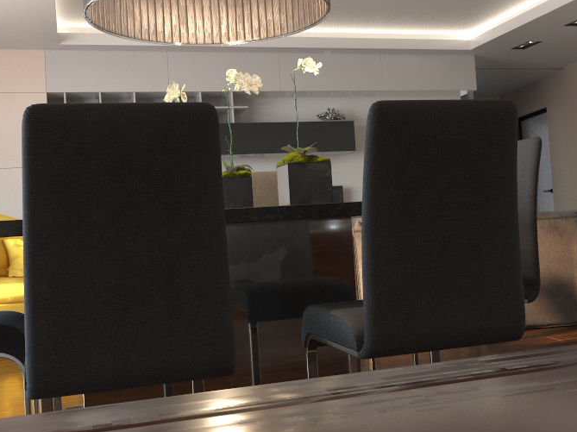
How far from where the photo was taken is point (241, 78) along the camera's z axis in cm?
232

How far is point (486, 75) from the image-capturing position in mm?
9713

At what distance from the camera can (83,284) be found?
4.91 feet

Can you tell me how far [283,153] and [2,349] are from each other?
579cm

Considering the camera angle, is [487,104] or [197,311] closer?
[197,311]

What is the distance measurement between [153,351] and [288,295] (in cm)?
100

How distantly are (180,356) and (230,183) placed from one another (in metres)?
0.98

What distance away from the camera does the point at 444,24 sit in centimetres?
774

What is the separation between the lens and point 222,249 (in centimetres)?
158

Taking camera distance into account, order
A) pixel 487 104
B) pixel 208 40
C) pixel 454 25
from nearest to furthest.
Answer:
pixel 487 104, pixel 208 40, pixel 454 25

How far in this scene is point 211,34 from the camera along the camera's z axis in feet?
9.09

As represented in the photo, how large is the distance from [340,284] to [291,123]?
17.7 feet

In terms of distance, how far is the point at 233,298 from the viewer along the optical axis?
2.45m

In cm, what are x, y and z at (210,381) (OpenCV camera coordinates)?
(-25, 52, 242)

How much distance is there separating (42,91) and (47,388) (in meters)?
6.15

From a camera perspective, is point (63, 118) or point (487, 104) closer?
point (63, 118)

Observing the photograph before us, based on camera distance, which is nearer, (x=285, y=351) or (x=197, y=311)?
(x=197, y=311)

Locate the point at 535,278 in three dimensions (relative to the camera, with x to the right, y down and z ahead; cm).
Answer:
(84, 21, 256)

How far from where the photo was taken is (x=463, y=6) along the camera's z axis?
7.11 metres

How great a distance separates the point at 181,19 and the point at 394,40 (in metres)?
5.68

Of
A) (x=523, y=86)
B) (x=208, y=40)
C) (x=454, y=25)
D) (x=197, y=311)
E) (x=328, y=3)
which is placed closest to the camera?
(x=197, y=311)

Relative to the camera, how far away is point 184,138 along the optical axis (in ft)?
4.97

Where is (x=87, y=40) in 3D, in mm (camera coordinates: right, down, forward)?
(-1860, -1632, 7076)
